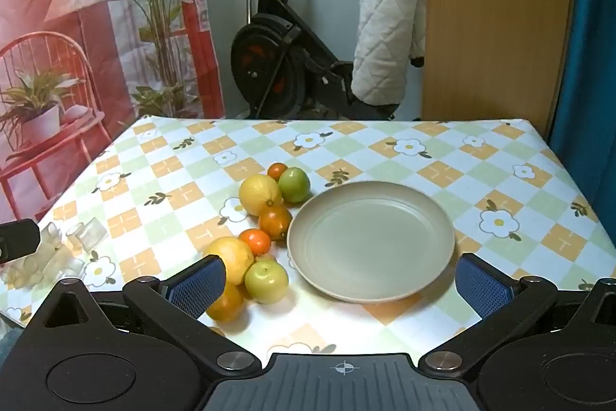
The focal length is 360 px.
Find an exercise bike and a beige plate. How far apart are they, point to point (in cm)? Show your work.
Exercise bike: at (284, 68), depth ≈ 142.1 cm
Beige plate: at (365, 241), depth ≈ 42.8 cm
Gap across the image ≈ 59.1 cm
Depth gap = 142.1 - 42.8 = 99.3 cm
Straight-line distance = √(gap across the image² + depth gap²) = √(59.1² + 99.3²) = 115.6 cm
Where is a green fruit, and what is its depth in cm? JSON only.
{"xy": [265, 280], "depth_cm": 34.4}
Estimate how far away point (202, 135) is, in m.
0.68
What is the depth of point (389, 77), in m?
0.97
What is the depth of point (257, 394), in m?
0.05
